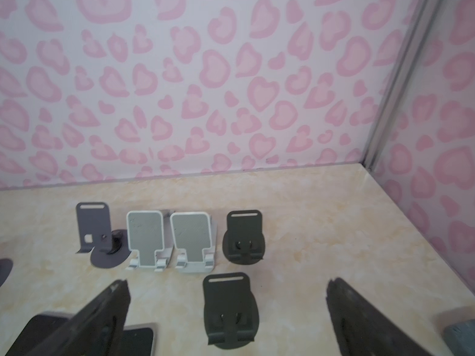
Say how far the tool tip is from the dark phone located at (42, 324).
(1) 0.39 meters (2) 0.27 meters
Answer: 1
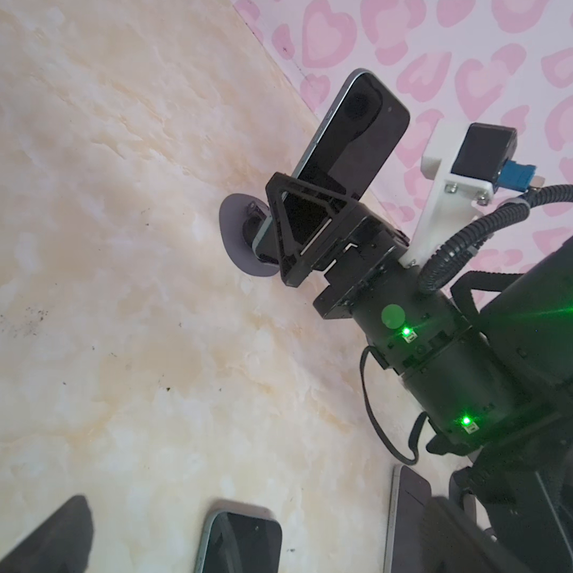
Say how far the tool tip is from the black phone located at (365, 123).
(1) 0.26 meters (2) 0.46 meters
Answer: 1
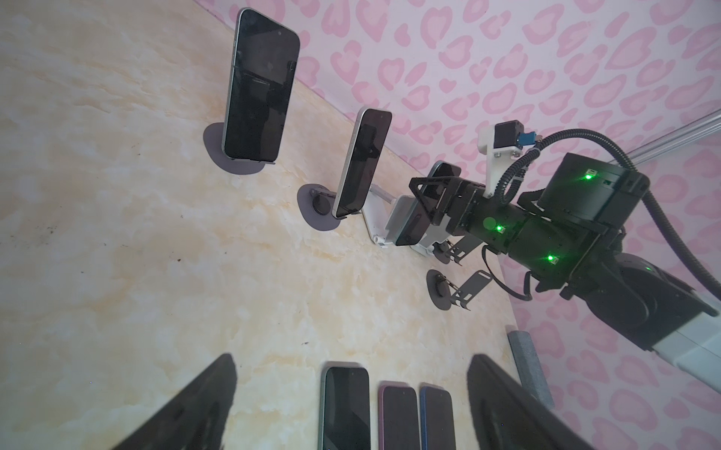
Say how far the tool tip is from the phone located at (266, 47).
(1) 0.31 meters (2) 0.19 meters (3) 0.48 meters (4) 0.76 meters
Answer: 1
